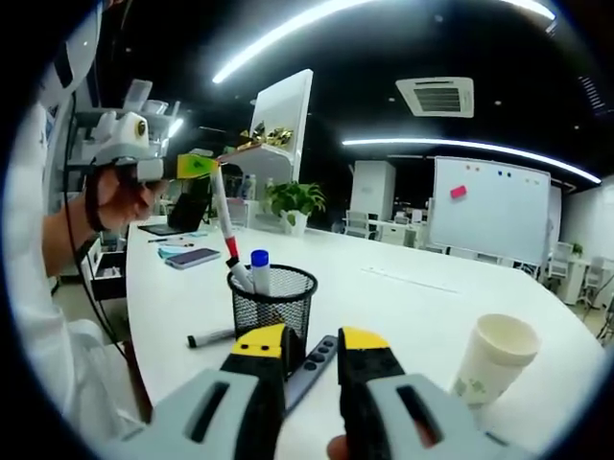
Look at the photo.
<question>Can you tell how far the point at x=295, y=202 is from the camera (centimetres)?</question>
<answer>106 cm</answer>
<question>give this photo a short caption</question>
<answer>robot grippers at a white office table</answer>
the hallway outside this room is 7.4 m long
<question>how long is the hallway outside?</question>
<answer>7.4 m</answer>
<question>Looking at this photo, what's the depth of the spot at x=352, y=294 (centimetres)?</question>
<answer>40 cm</answer>
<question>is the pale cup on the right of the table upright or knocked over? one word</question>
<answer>upright</answer>
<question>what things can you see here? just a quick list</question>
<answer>markers, mesh cup, paper cup, phone, laptop, plant, whiteboard</answer>
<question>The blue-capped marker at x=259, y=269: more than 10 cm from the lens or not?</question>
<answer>yes</answer>
